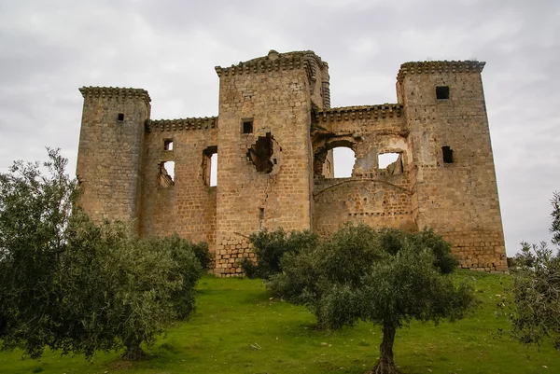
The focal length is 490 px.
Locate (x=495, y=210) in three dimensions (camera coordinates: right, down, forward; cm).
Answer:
(991, 108, 2255)

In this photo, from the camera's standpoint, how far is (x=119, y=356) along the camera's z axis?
1202 cm

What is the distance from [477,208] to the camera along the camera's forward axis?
891 inches

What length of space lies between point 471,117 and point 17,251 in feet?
68.7

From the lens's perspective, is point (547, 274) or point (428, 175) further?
point (428, 175)

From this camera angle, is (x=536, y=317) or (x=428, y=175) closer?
(x=536, y=317)

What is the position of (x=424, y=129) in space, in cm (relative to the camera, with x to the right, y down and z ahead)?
(699, -280, 2370)

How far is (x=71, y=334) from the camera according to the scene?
9.16m

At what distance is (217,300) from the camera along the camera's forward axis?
17.9m

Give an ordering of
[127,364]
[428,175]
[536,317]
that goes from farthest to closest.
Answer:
1. [428,175]
2. [127,364]
3. [536,317]

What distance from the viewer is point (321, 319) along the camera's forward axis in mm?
12383

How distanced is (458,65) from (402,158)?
17.4 feet

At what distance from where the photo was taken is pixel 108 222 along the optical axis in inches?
408

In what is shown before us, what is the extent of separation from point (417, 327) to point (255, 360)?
17.4 ft

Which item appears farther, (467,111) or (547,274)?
(467,111)

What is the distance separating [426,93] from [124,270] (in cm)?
1876

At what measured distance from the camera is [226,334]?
13648 mm

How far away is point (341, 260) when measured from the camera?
37.6 feet

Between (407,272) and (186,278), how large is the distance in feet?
25.1

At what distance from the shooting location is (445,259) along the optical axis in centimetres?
1922

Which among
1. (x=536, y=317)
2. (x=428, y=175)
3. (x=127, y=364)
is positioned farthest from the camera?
(x=428, y=175)

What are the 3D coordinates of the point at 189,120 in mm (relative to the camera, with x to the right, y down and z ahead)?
(-5005, -3683, 27188)

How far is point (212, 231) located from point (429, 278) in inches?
667
